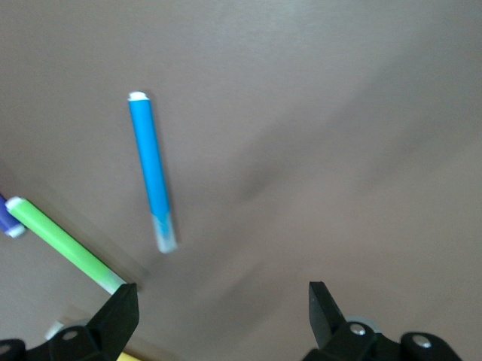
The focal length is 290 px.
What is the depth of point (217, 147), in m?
0.24
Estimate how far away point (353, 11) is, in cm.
21.6
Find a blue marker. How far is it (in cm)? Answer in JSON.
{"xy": [139, 103], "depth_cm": 21.2}
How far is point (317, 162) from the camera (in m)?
0.24
